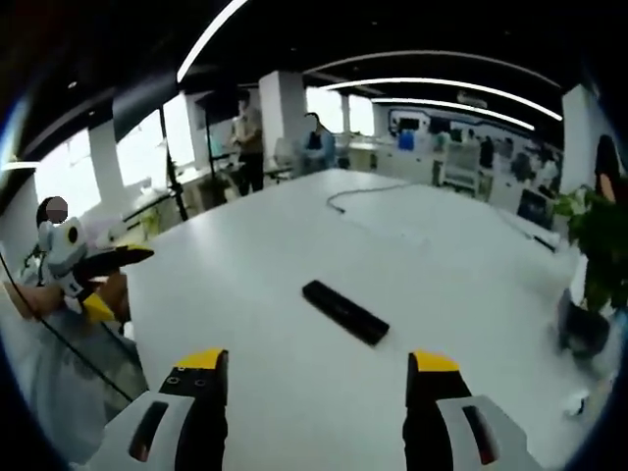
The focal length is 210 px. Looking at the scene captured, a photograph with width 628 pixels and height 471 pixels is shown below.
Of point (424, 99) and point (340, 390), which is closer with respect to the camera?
point (340, 390)

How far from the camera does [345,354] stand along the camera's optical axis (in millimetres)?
235

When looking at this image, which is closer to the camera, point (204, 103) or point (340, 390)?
point (340, 390)

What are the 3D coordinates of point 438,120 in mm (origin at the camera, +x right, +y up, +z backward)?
(2967, 3208, -3604)

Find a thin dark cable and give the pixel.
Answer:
[356,191]

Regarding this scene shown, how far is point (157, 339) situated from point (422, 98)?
5.943 m

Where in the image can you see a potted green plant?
(599, 235)

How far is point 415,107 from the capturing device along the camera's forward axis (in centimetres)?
384.4

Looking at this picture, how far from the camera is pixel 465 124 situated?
3179 millimetres

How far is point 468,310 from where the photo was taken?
26.0cm

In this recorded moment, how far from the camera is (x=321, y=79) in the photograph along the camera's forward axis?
3.429m

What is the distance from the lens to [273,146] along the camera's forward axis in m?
3.488

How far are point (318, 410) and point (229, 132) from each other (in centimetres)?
262.9

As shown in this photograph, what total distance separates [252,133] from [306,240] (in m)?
2.160

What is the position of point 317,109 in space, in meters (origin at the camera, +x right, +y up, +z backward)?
(0.050, 3.218, -3.857)

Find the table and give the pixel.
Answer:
[295,412]

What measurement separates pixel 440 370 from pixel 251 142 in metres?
2.568

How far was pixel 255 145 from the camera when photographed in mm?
2166

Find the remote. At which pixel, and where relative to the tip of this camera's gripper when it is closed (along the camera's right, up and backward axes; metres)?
[344, 312], offset (0.030, -0.028, -0.152)

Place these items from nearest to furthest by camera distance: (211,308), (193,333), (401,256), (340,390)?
(340,390), (193,333), (211,308), (401,256)

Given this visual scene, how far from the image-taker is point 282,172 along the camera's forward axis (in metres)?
2.695
